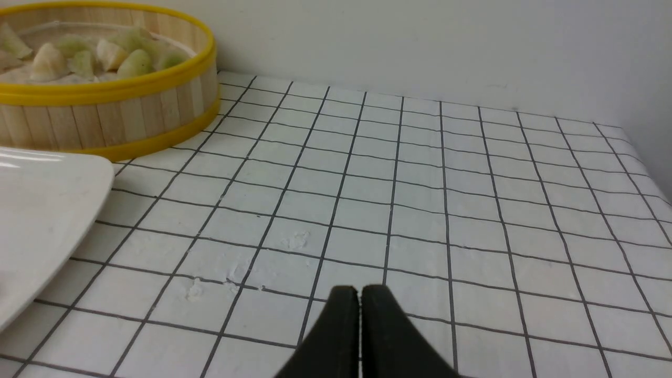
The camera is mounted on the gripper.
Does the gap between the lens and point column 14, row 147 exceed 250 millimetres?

Yes

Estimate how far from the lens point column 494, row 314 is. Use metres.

0.316 metres

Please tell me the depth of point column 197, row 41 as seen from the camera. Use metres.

0.532 metres

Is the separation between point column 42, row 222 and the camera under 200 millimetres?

No

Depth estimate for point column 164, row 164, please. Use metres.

0.429 metres

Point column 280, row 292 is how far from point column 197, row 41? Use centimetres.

34.2 centimetres

